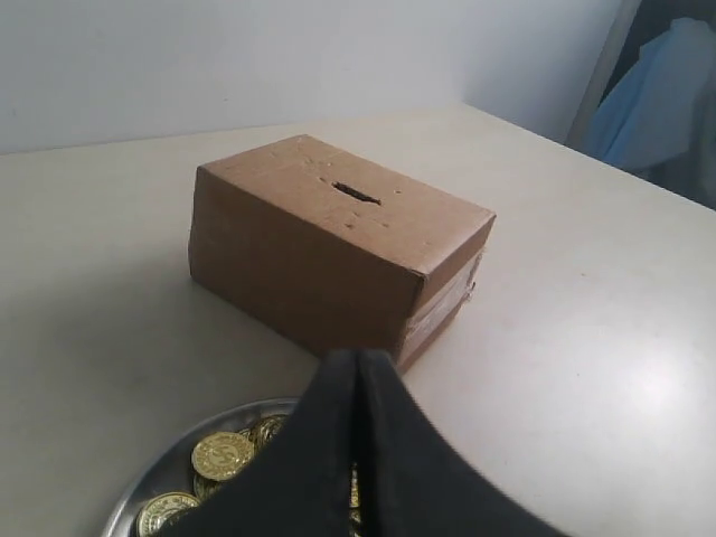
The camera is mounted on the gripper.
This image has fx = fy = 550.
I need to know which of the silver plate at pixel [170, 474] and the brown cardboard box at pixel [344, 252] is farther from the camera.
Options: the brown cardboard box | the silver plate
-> the brown cardboard box
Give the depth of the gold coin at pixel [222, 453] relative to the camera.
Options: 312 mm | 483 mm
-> 312 mm
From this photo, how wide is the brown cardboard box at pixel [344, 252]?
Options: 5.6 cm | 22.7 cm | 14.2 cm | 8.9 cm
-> 22.7 cm
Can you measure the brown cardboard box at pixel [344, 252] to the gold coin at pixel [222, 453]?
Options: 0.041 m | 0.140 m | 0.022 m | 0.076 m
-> 0.140 m
